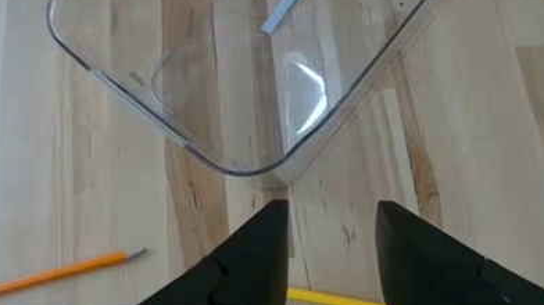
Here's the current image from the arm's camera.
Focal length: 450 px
Operator: which is nearer, the spot at pixel [67, 15] or the yellow pencil at [337, 300]
Answer in a sentence.
Robot: The yellow pencil at [337, 300] is closer to the camera.
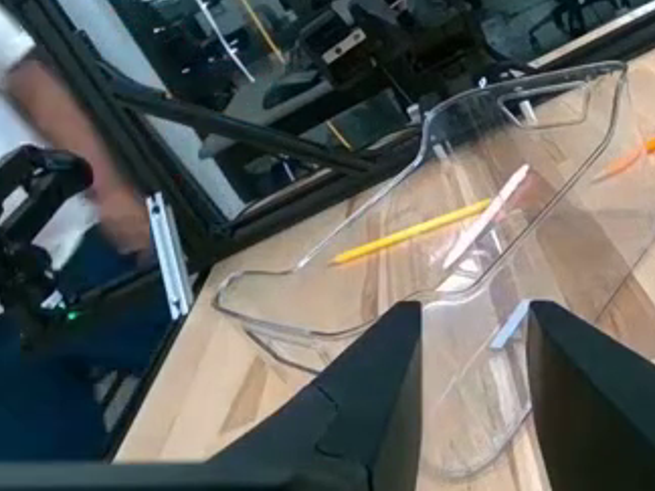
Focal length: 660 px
Operator: which is nearer, the spot at pixel [368, 41] or the spot at pixel [110, 273]
Answer in a sentence.
Robot: The spot at pixel [368, 41] is closer to the camera.
